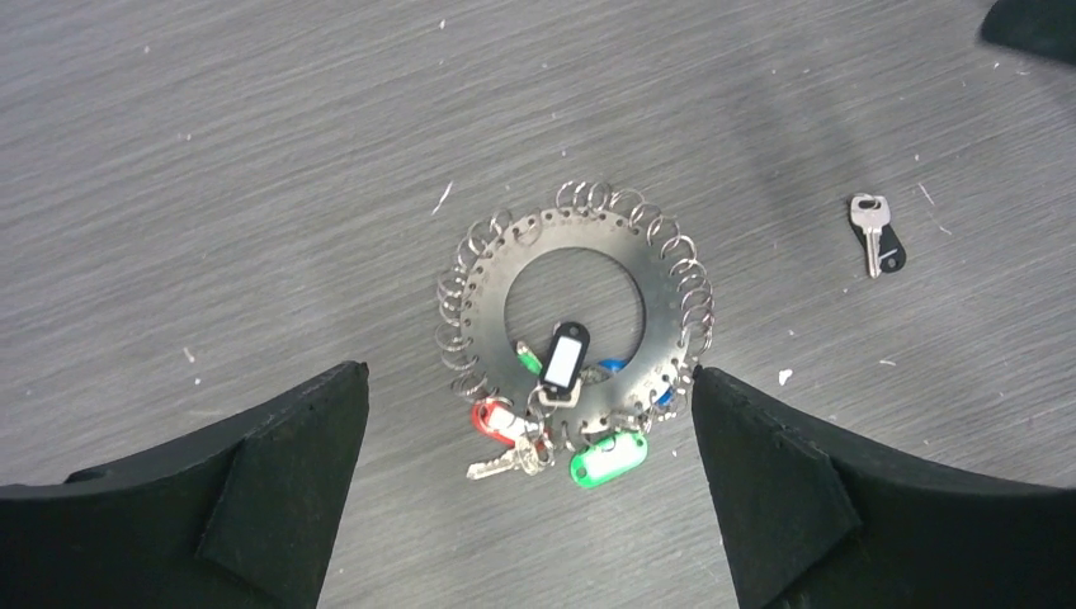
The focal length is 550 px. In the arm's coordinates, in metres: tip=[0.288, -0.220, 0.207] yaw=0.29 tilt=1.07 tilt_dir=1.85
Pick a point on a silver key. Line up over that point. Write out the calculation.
Silver key: pixel (868, 208)
Where the gripper would land: (530, 397)
Error right in the image ≈ 0.216 m
Error up in the image ≈ 0.117 m
Image right, in the arm's axes = (cos(yaw), sin(yaw)) = (cos(0.29), sin(0.29)) = (0.958, 0.286)
Image up, in the arm's axes = (-sin(yaw), cos(yaw)) = (-0.286, 0.958)
Move = error right * image right + error up * image up = 0.216 * (0.958, 0.286) + 0.117 * (-0.286, 0.958) = (0.173, 0.174) m
New position = tip + move = (0.288, -0.220) + (0.173, 0.174) = (0.461, -0.046) m
Distance to move = sqrt(0.173^2 + 0.174^2) = 0.245 m
Lined up before the move (within 0.02 m)? 0.245 >= 0.02, so no
